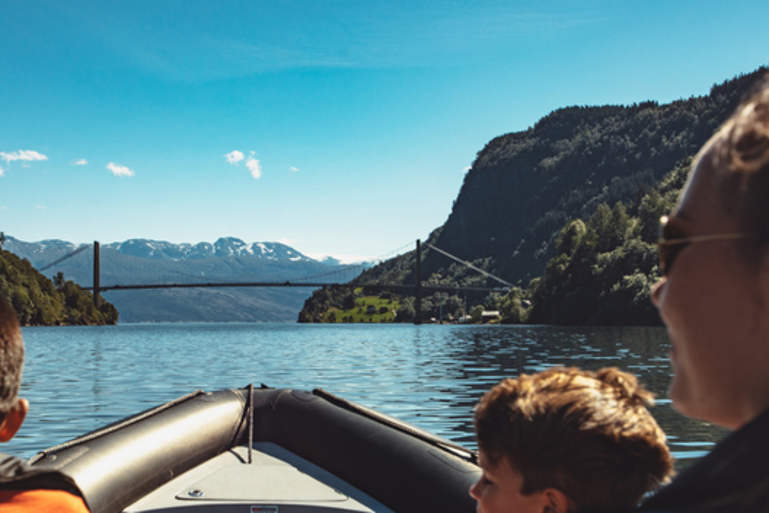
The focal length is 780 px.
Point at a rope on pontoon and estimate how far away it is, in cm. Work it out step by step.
Location: (115, 426)
Edges: (28, 461), (204, 392)
Span in pixels = √((204 − 28)² + (461 − 392)²) = 189 px
Physical span ≈ 75.0 cm
Distance = focal length × physical span ÷ span in pixels = 780 × 75.0 ÷ 189 = 309.5 cm
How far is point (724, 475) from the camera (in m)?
2.440
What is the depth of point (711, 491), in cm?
244.2
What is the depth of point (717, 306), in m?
2.466
